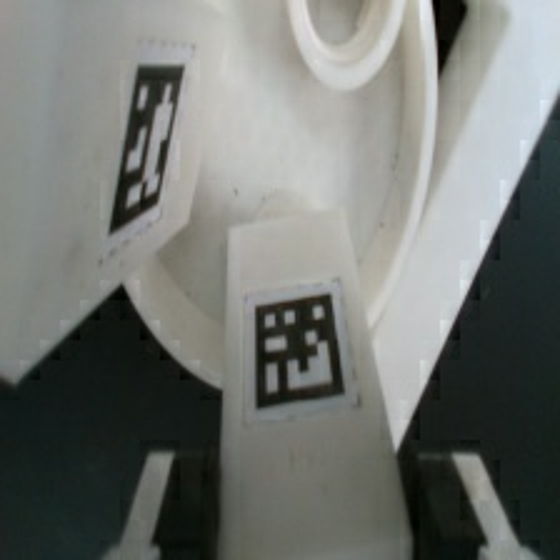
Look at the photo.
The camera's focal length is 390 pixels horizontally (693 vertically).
More than 20 centimeters between the camera and the point at (156,306)? Answer: No.
Who's closer to the camera, the point at (471,391) or the point at (253,71)? Answer: point at (253,71)
Give me the range from the camera to the point at (463,323). Report lengths in cm. Answer: 16.3
What is the Euclidean distance between the point at (156,306) and the point at (471,391)? Report lengths in cm. Answer: 13.1
Camera-to-point at (226,263) range? Report lengths in cm. Answer: 14.7
